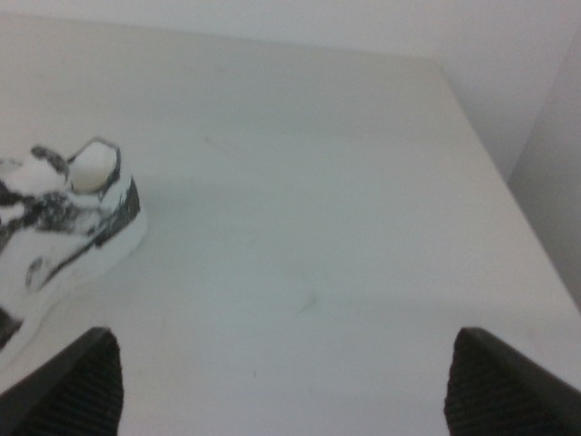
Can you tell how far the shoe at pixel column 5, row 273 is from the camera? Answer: 24.9cm
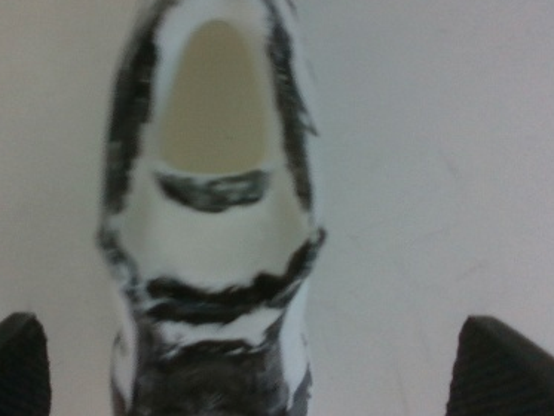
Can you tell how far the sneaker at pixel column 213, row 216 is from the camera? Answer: 14.0cm
